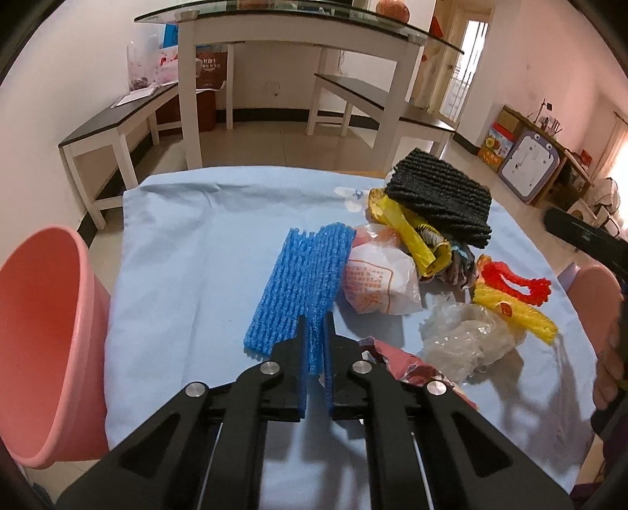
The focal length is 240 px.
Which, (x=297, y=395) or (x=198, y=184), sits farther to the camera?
(x=198, y=184)

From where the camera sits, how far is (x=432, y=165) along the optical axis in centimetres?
19.4

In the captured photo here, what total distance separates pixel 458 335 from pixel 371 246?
0.272ft

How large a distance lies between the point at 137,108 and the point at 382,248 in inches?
37.46

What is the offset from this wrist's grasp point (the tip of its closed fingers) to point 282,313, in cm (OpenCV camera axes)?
(-1.9, -0.2, 1.2)

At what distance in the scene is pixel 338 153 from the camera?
4.563ft

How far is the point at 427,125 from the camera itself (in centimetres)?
72.3

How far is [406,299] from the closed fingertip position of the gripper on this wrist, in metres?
0.055

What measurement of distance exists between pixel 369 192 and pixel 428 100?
3.543 meters

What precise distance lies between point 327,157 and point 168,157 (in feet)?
3.128

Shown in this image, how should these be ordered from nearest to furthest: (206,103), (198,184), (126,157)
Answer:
(198,184) < (126,157) < (206,103)

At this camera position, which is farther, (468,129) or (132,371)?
(468,129)

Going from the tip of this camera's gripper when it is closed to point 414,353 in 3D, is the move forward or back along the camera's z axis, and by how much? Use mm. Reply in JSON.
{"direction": "forward", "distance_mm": 21}

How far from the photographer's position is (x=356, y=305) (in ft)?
0.518

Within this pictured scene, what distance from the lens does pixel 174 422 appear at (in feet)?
0.163

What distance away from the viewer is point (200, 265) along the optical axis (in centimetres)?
17.0

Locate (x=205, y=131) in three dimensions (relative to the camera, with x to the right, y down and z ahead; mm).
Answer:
(-764, -894, 1402)

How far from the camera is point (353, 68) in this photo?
1.360m

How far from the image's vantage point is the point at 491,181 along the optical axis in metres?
1.751

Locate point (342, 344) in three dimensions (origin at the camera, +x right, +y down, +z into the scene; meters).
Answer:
(0.012, 0.036, 0.097)

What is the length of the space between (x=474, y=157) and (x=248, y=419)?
2.979m

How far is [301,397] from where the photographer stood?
0.070 m

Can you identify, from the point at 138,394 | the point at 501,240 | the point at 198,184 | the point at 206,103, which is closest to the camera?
the point at 138,394

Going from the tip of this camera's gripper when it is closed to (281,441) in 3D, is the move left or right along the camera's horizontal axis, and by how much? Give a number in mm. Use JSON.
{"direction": "left", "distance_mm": 18}

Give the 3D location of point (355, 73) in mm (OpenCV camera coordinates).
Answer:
(304, -1383, 1395)

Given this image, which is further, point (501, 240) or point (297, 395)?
point (501, 240)

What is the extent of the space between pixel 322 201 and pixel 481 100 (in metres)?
2.870
